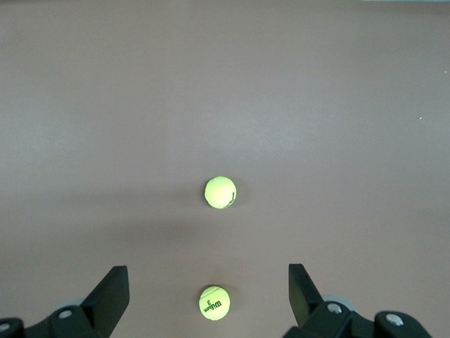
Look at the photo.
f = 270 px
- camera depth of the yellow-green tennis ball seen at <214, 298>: 576 mm.
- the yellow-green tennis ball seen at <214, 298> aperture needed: 66 mm.
